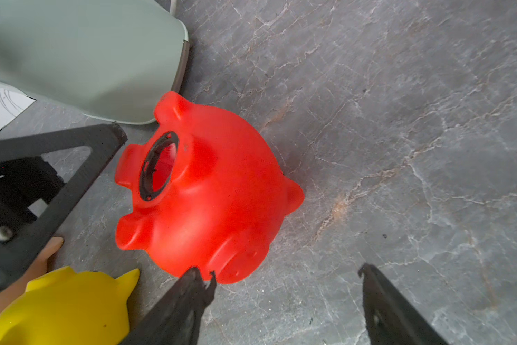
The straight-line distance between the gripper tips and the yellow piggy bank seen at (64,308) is 9 inches.
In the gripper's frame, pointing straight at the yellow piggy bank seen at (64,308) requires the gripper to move down.
